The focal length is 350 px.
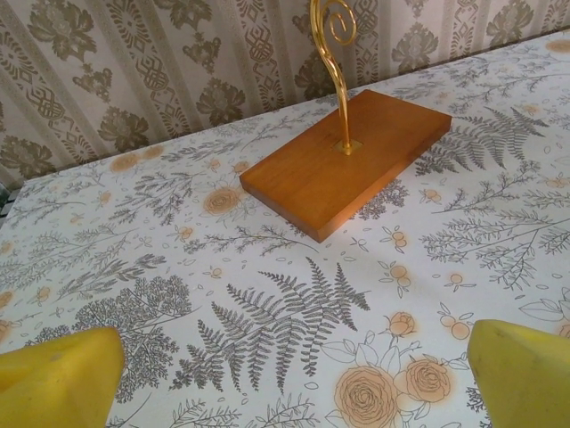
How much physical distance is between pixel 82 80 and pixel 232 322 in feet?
1.201

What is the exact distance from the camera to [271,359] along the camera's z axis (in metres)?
0.251

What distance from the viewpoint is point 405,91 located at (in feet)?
1.516

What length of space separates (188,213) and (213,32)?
229 millimetres

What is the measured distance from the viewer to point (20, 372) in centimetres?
7.0

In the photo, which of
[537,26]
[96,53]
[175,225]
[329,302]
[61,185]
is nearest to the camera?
[329,302]

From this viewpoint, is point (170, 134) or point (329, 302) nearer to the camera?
point (329, 302)

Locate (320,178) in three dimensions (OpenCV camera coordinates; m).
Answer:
(0.032, -0.036, 0.348)

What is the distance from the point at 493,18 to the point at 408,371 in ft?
1.642

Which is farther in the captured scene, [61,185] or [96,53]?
[61,185]

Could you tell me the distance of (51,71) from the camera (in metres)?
0.418

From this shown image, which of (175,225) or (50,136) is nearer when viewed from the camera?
(175,225)

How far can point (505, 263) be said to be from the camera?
0.268 metres

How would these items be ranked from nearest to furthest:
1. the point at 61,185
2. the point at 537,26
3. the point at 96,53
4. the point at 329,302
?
the point at 329,302, the point at 96,53, the point at 61,185, the point at 537,26

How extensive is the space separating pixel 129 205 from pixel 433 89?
40.8cm

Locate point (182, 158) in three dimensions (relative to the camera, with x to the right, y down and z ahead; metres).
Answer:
(-0.138, -0.073, 0.451)

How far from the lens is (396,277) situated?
278mm

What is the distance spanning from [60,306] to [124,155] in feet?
0.771

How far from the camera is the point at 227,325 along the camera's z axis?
276 millimetres

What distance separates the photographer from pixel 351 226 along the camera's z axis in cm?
32.2

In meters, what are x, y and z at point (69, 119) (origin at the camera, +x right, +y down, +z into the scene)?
(-0.294, -0.128, 0.461)

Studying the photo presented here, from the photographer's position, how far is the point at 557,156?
0.334 m

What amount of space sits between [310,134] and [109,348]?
0.346 metres
